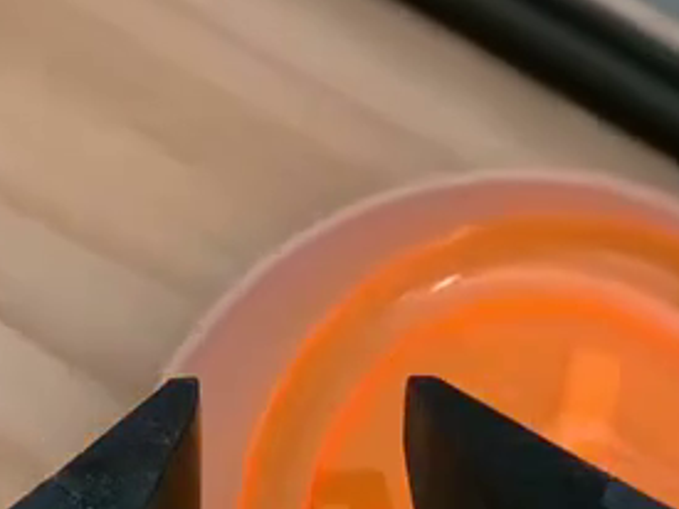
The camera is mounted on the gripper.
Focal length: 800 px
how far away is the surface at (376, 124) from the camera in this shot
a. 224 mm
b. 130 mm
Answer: a. 224 mm
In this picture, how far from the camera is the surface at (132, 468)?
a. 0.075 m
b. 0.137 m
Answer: a. 0.075 m
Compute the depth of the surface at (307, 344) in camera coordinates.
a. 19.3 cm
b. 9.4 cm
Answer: a. 19.3 cm
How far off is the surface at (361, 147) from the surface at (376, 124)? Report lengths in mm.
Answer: 8 mm
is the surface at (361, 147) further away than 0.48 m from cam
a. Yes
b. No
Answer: b. No
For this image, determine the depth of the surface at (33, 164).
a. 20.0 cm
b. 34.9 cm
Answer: a. 20.0 cm
